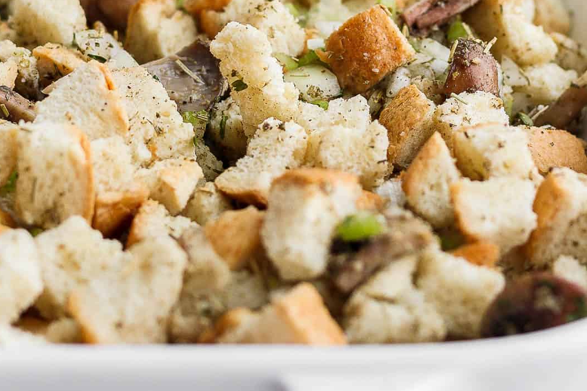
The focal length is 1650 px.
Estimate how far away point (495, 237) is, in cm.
38.7
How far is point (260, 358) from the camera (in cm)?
33.7
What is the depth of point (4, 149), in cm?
40.2
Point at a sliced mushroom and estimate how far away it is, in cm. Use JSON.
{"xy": [536, 305], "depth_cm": 36.2}
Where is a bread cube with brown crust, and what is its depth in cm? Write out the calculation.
Location: (282, 321)
Endpoints: (214, 327), (333, 318)
Apparent size = √((333 − 214)² + (327 − 318)²) = 119 px
Actual size ≈ 2.5 cm
Distance = focal length × actual size / apparent size = 1650 × 2.5 / 119 = 34.7 cm
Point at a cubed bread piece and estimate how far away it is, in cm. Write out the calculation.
Location: (131, 294)
Endpoints: (84, 336), (183, 251)
Apparent size = √((183 − 84)² + (336 − 251)²) = 130 px
Actual size ≈ 2.9 cm
Distance = focal length × actual size / apparent size = 1650 × 2.9 / 130 = 36.8 cm
